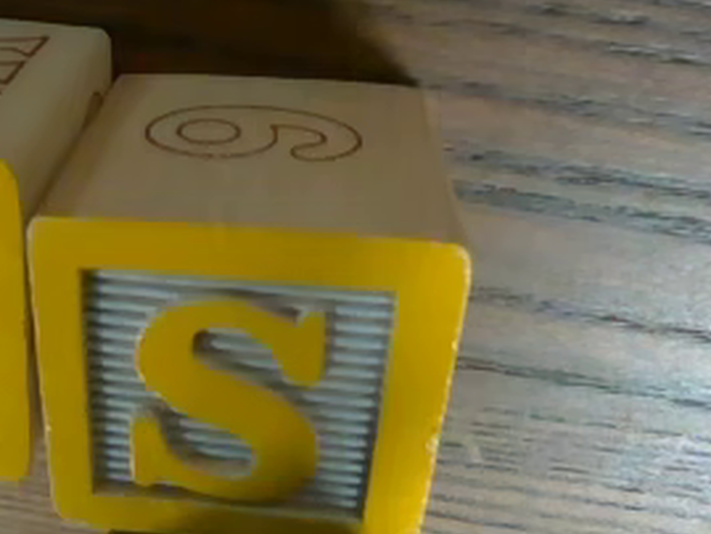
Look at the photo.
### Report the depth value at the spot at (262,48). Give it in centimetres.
8.2 cm.

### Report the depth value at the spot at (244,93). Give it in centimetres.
7.8 cm.

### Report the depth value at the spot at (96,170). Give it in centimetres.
6.2 cm.

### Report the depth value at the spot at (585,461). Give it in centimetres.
11.0 cm.

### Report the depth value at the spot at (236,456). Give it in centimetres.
6.8 cm.

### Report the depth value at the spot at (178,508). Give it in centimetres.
6.9 cm.

